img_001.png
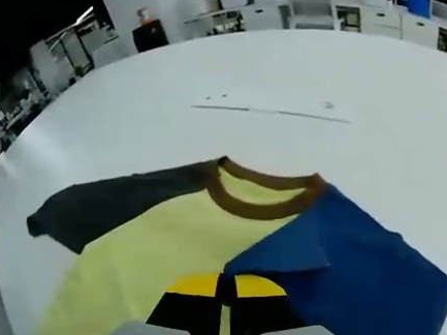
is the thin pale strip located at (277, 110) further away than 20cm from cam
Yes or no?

yes

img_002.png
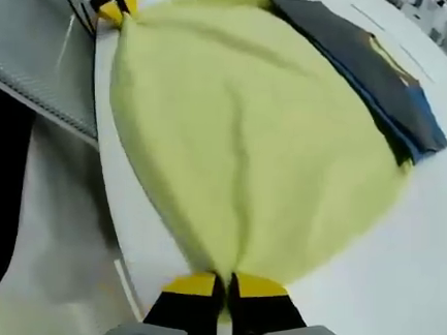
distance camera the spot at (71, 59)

16.7cm

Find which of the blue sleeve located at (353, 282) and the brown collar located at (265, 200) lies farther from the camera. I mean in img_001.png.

the brown collar

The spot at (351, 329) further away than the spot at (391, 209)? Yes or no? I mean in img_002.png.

no

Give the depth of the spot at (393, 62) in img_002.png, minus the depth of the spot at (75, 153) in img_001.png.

-21.4cm

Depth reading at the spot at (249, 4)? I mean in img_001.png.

180.7cm

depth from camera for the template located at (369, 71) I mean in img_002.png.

21.3cm

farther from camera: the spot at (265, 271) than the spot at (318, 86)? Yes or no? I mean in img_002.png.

no

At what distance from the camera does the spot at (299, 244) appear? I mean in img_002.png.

12.3cm

